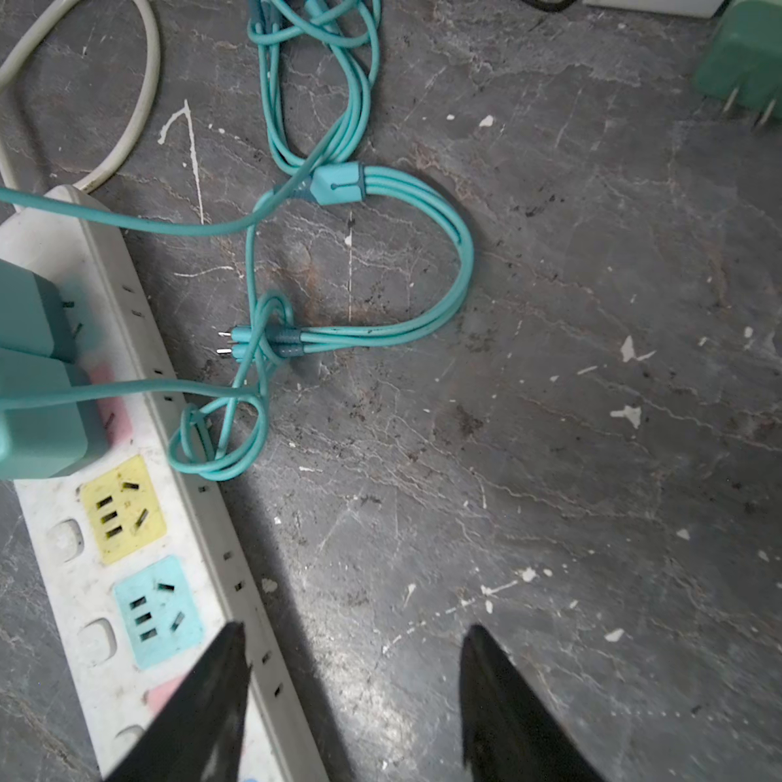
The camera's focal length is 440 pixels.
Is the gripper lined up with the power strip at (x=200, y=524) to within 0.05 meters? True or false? False
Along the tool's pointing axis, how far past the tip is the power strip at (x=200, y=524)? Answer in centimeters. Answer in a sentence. Moving straight along its axis, the tool tip reaches the level of the power strip at (x=200, y=524) after 7.9 centimeters.
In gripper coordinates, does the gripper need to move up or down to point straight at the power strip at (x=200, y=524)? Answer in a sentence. To aim directly at the power strip at (x=200, y=524), the end effector must shift, in its own frame, down.
